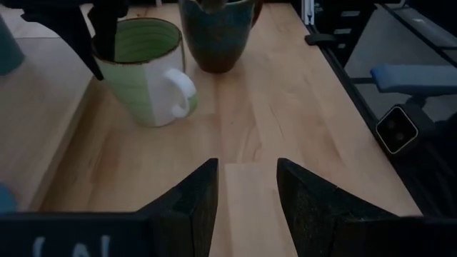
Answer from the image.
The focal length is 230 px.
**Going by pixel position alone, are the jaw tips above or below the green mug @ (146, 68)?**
Below.

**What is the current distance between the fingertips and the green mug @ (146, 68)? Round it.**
15 centimetres.

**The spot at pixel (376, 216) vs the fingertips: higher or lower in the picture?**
Lower.

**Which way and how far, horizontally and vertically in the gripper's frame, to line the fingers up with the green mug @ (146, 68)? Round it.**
9 centimetres to the left, then 4 centimetres up.

